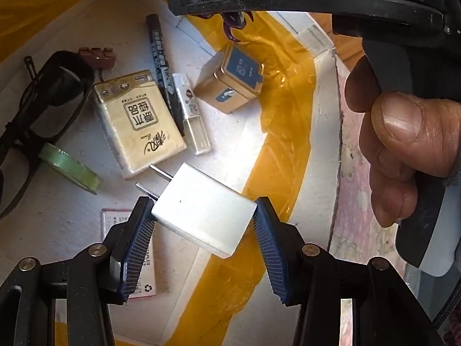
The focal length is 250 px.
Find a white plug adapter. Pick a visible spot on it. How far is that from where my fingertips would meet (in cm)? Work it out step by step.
Where the fingertips would meet: at (201, 203), depth ≈ 13.1 cm
White plug adapter: at (195, 206), depth ≈ 10.9 cm
Ahead = object depth - fingertip depth = 10.9 - 13.1 = -2.2 cm
Right of the fingertips ≈ -0.3 cm
Down from the fingertips ≈ -0.4 cm
Total distance = √(ahead² + right² + down²) = √((-2.2)² + (-0.3)² + (-0.4)²) = 2.3 cm
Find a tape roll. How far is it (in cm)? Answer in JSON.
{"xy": [71, 169], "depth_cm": 12.9}
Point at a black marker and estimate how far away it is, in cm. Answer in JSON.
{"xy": [164, 75], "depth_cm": 21.9}
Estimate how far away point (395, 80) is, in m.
0.06
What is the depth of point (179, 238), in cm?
19.9
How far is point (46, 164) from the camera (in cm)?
15.7
